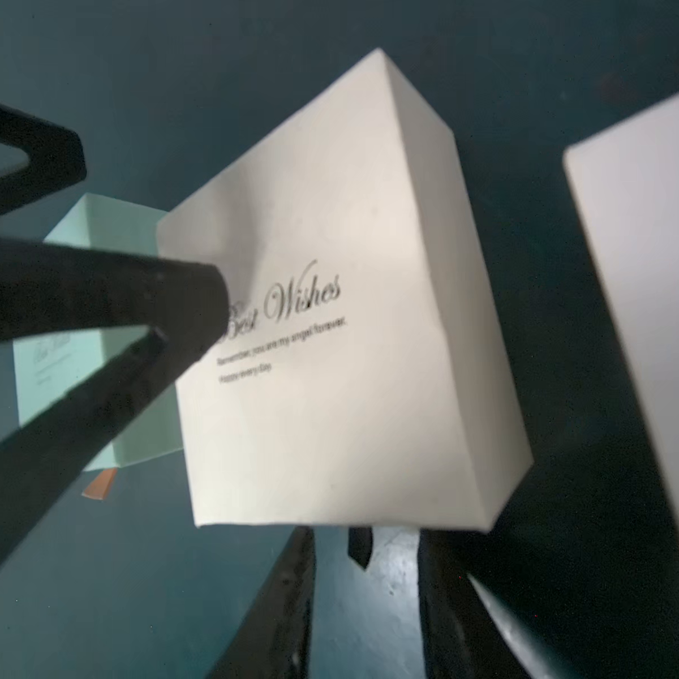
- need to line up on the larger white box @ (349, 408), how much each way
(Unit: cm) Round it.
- Left 0 centimeters; up 4 centimeters.
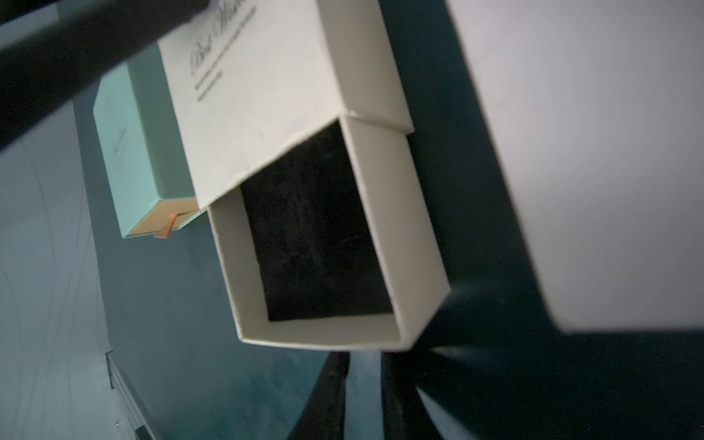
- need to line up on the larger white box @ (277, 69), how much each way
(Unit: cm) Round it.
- Left 3 centimeters; up 9 centimeters.
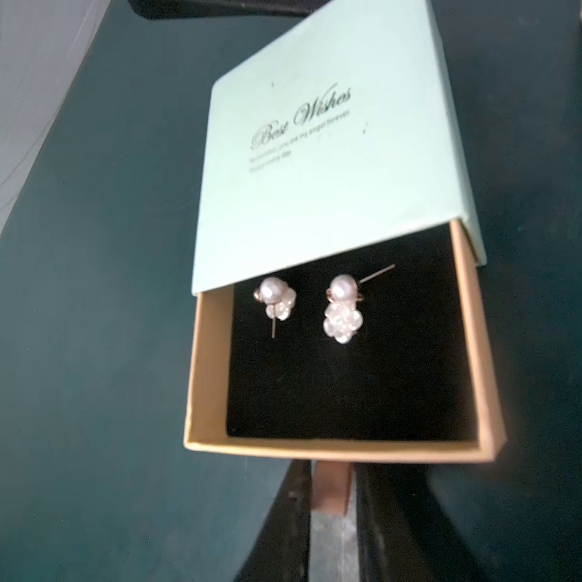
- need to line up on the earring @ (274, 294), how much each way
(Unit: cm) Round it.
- Left 2 centimeters; up 4 centimeters.
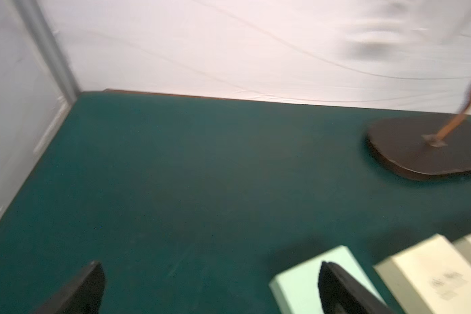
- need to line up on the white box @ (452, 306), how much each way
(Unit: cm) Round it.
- Right 24 centimeters; down 14 centimeters.
